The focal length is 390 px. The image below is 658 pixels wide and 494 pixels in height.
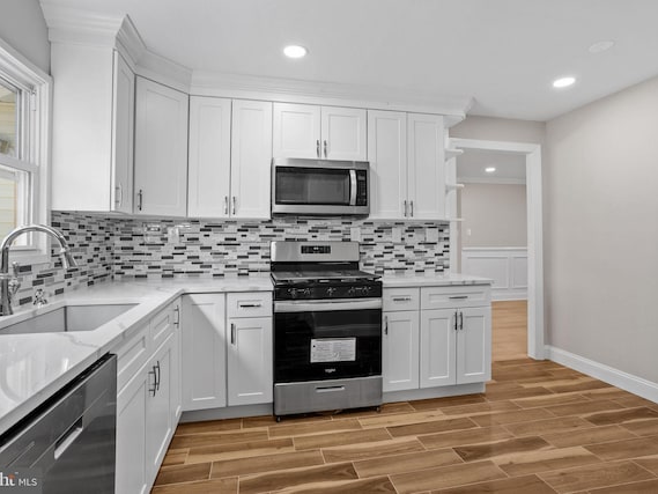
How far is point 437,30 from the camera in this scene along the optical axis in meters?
2.26

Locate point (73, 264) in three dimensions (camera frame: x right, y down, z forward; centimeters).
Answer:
(-95, 6, 147)

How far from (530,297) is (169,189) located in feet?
11.4

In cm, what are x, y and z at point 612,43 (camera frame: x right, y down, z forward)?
(175, -125, 241)

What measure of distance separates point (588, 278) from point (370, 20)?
9.35 ft

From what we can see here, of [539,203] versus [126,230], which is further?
[539,203]

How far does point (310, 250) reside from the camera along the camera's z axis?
10.6 feet

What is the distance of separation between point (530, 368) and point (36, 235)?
3.90 m

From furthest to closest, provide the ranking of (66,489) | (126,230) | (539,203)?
(539,203) → (126,230) → (66,489)

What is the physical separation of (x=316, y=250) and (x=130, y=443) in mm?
2016

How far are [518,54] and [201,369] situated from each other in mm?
2898

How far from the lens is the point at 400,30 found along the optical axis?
2267 mm

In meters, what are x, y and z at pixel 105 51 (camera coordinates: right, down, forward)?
(-1.25, -1.10, 2.22)

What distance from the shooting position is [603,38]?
2.36 metres

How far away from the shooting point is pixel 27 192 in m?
2.06

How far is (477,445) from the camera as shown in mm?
2269

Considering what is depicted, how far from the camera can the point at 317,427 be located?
2.52m

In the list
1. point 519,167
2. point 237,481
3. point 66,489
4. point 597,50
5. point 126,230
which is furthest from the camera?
point 519,167

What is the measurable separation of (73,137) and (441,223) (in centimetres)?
284

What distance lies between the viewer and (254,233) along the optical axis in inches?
125

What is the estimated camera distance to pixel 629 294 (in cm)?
308

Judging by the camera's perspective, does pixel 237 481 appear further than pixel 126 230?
No
